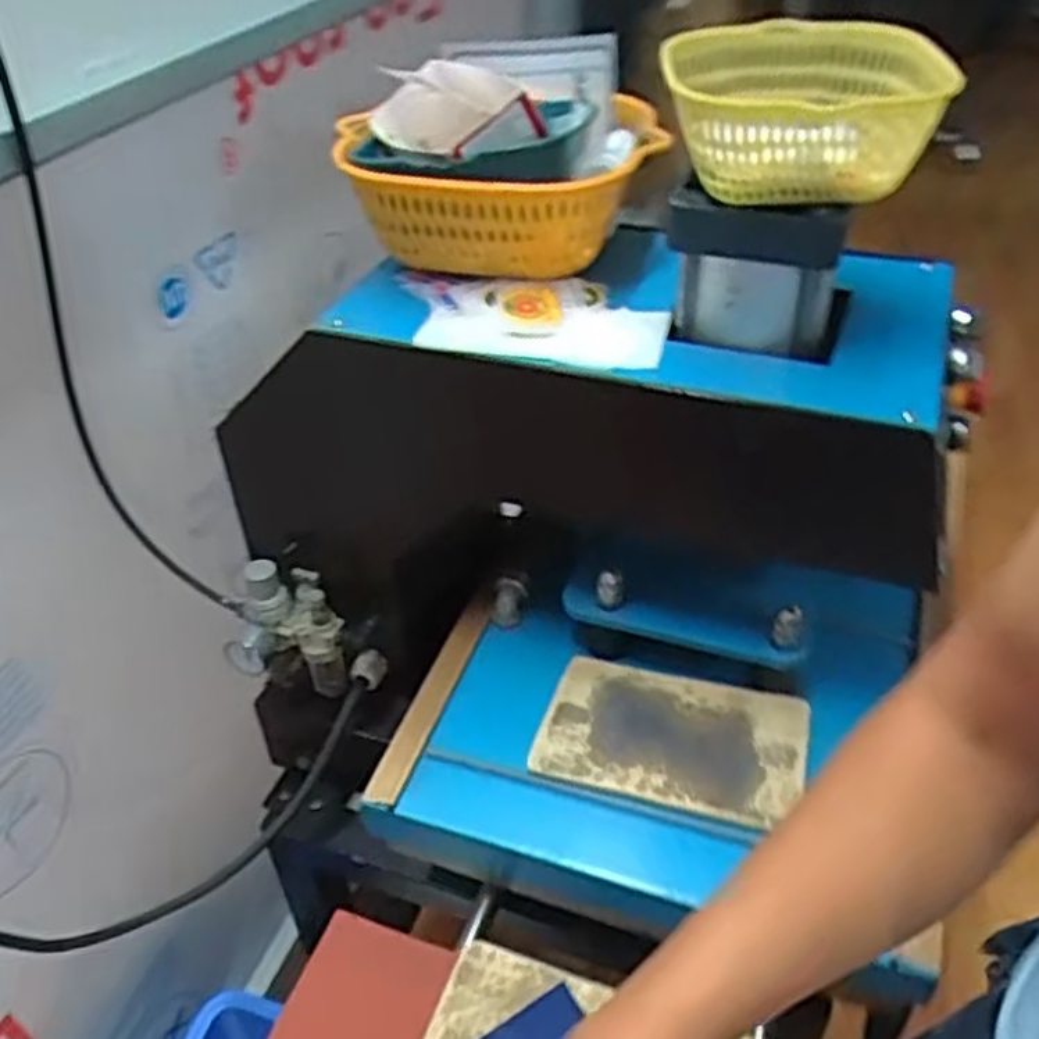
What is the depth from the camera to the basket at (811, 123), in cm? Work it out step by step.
Edges: (666, 87), (966, 81)
Actual size parallel to the image plane: about 19.0 cm
Size in the image = sqrt((966 - 666)^2 + (87 - 81)^2) = 300 px
Focal length: about 970 px
Depth = focal length * actual size / size in the image = 970 * 19.0 / 300 = 61.4 cm
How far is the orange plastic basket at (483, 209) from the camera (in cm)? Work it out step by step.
Edges: (334, 165), (676, 140)
Actual size parallel to the image plane: about 26.4 cm
Size in the image = sqrt((676 - 334)^2 + (165 - 140)^2) = 343 px
Depth = focal length * actual size / size in the image = 970 * 26.4 / 343 = 74.7 cm
